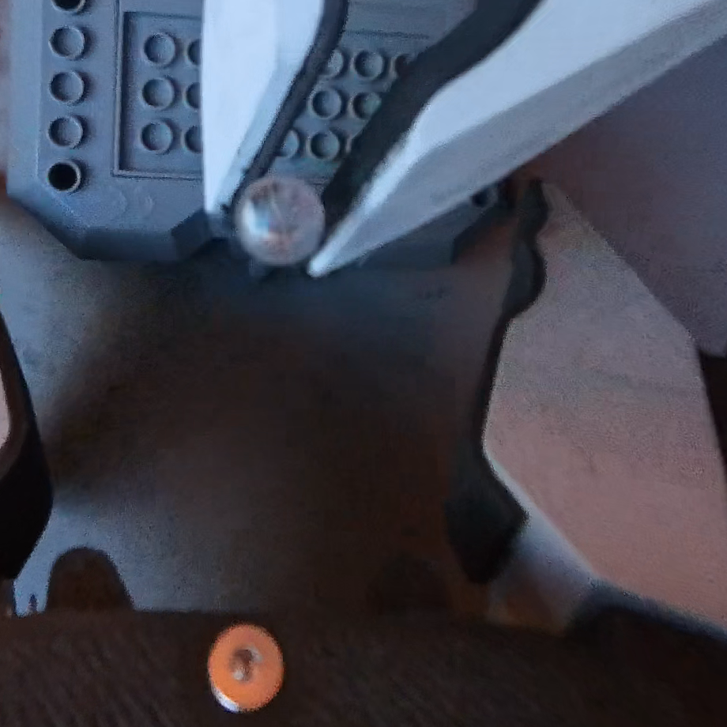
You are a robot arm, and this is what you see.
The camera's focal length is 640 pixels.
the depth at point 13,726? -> ~0.050 m
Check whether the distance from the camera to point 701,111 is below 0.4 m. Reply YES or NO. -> YES
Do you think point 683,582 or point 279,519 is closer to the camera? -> Point 683,582
